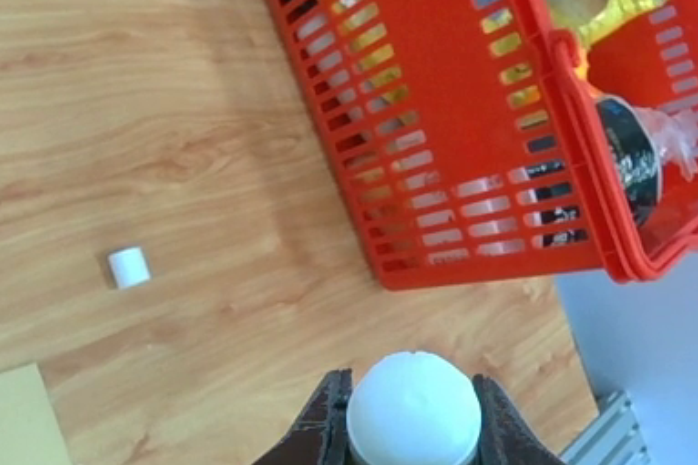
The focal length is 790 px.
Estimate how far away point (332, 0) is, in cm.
56.7
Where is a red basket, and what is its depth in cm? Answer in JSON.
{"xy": [432, 59], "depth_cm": 52.7}
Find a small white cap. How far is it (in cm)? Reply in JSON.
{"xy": [416, 414], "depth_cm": 9.9}
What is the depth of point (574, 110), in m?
0.461
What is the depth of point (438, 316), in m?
0.704
